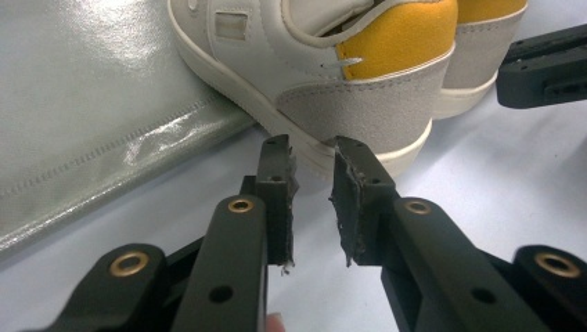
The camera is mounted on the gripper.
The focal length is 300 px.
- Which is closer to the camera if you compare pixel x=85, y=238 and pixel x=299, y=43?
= pixel x=299, y=43
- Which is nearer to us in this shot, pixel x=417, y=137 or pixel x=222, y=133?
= pixel x=417, y=137
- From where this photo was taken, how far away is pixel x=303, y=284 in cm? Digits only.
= 13.0
